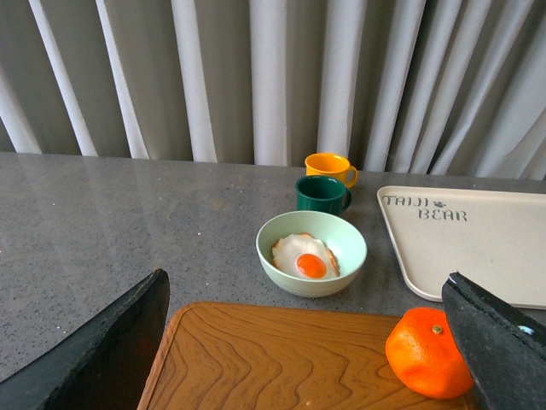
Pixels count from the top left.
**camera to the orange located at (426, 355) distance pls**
About 10.6 in.

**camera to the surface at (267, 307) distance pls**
About 14.5 in.

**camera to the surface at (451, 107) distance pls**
About 23.4 in.

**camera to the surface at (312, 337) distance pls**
About 13.2 in.

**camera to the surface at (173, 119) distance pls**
About 27.4 in.

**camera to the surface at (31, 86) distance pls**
About 26.4 in.

